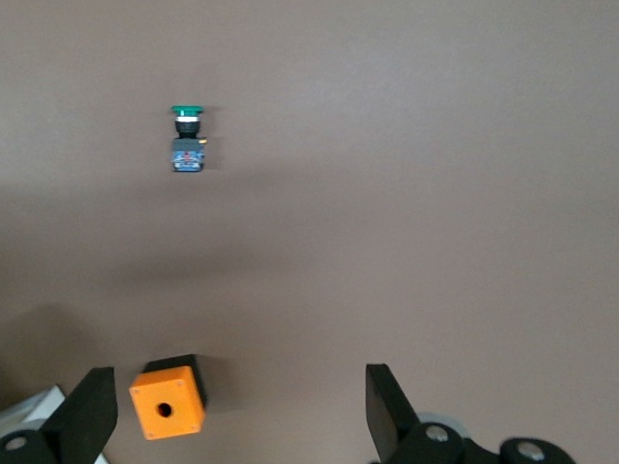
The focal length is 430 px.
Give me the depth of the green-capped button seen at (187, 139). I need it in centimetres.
Around 50.9 cm.
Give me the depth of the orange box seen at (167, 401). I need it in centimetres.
Around 54.0 cm.
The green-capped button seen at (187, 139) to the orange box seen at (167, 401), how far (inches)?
approx 13.0 in
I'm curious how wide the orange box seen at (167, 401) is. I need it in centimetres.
About 8.5 cm, judging by the image.
